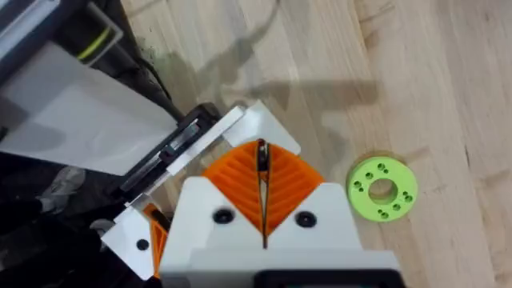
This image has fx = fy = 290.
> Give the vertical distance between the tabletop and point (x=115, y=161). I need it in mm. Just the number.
219
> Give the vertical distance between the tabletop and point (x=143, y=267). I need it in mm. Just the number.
192
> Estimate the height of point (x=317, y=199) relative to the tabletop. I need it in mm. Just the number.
298
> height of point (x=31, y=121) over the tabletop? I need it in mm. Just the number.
271
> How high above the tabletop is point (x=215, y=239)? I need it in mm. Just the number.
319
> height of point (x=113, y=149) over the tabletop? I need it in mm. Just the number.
225
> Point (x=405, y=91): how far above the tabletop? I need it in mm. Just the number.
0
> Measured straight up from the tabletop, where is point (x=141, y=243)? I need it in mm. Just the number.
191
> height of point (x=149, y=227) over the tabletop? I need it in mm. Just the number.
188
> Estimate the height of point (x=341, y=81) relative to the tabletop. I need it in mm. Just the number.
0
